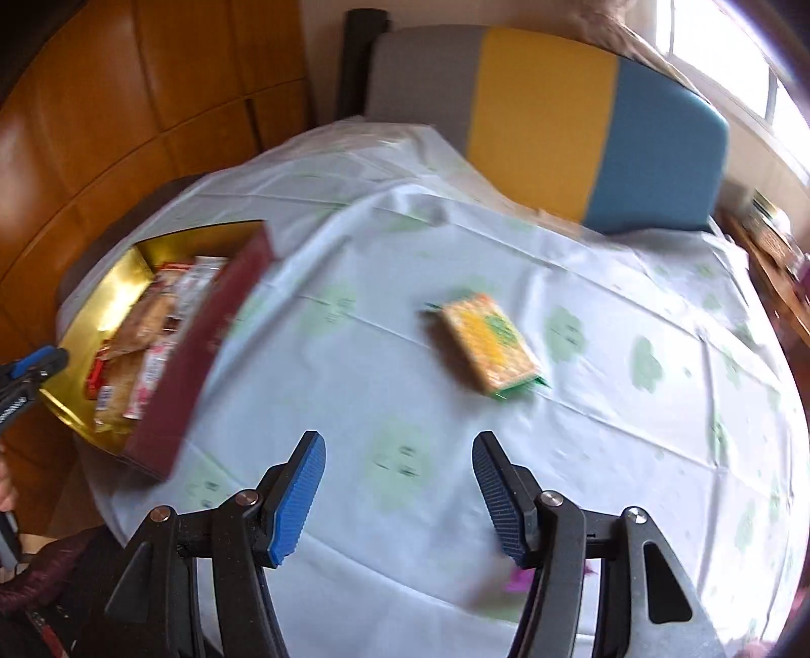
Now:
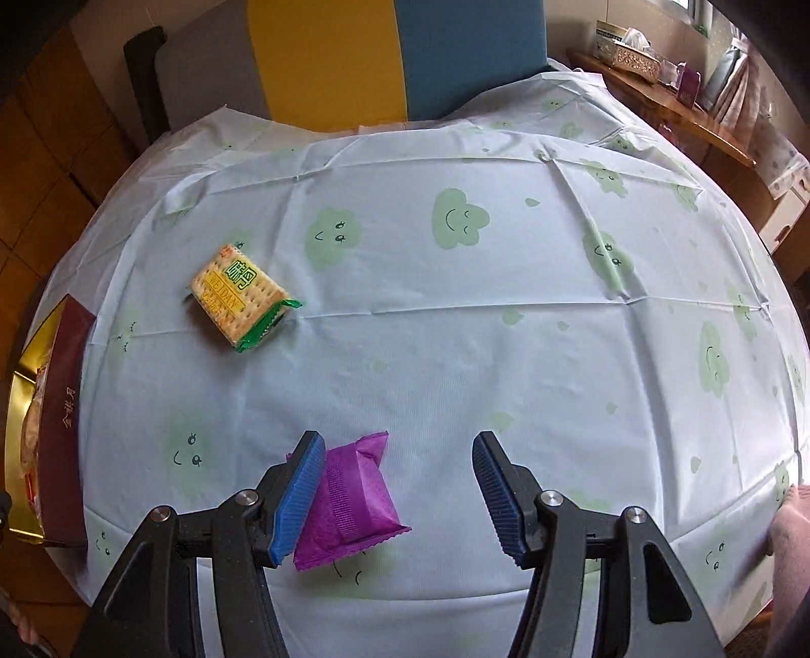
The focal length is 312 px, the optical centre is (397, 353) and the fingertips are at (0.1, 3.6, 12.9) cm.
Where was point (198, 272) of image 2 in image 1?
[452, 301]
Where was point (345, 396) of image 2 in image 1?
[558, 470]
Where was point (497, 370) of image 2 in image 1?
[642, 486]
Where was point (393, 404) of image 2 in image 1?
[585, 488]
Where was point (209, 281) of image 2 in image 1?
[469, 319]
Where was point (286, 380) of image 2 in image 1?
[519, 439]
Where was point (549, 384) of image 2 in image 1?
[664, 506]
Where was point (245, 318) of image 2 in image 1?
[507, 375]
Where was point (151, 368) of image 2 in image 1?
[365, 358]
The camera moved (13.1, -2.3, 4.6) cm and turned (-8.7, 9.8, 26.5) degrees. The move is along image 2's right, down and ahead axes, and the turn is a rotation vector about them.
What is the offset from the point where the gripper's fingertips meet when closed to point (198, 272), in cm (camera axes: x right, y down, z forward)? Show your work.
In image 1: (452, 301)
Lens distortion: too large to triangulate
Depth ≈ 23.0 cm
Right of the camera ≈ -17.8 cm
Down from the camera ≈ -7.2 cm
From the fingertips = (right, down, depth) - fingertips = (-17.8, -7.2, 23.0) - (0.1, 3.6, 12.9) = (-17.9, -10.8, 10.1) cm
Is that point where the fingertips would close? no
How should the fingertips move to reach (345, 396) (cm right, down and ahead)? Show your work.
In image 1: (558, 470)
Lens distortion: too large to triangulate
Depth ≈ 17.4 cm
Right of the camera = (x - centre x) · depth / focal length = (345 - 397) · 17.4 / 312 = -2.9 cm
Down from the camera = (y - centre y) · depth / focal length = (396 - 353) · 17.4 / 312 = 2.4 cm
From the fingertips = (right, down, depth) - fingertips = (-2.9, 2.4, 17.4) - (0.1, 3.6, 12.9) = (-3.0, -1.2, 4.5) cm
Is that point where the fingertips would close? no
